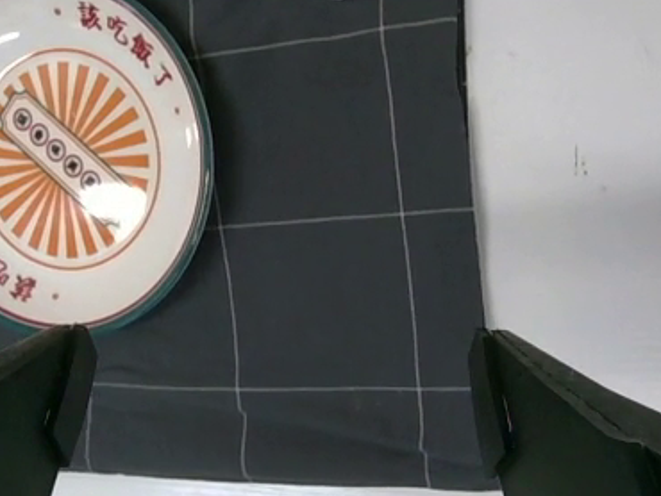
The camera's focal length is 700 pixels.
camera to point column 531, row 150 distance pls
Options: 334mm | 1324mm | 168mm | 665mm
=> 334mm
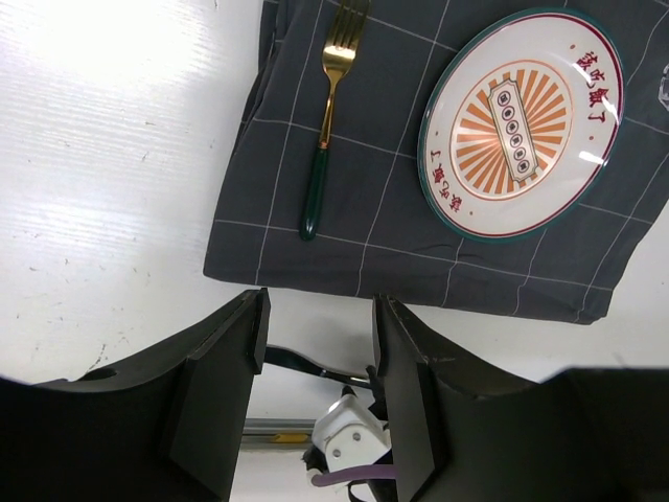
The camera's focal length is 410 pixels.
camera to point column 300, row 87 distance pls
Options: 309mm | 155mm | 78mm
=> 309mm
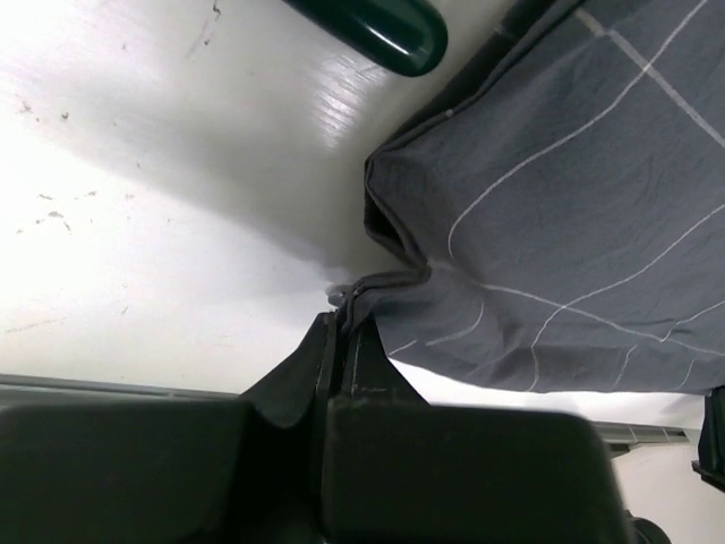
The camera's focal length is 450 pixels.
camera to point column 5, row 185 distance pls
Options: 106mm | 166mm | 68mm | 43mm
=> 106mm
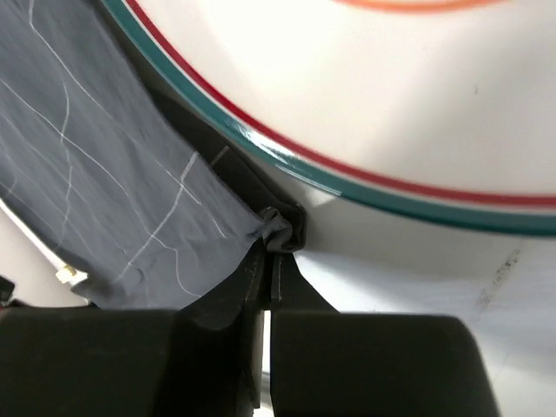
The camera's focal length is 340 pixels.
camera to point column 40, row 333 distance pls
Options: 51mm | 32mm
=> 32mm
